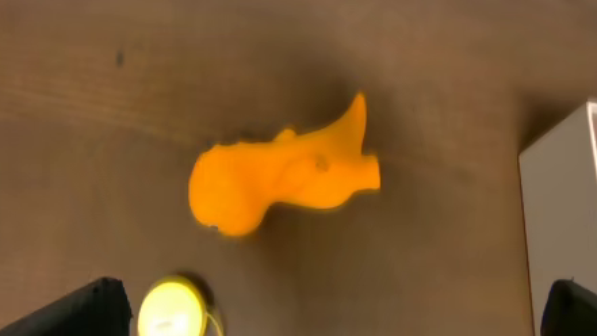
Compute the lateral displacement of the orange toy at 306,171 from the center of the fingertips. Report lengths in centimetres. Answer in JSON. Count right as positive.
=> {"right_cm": -1.6}
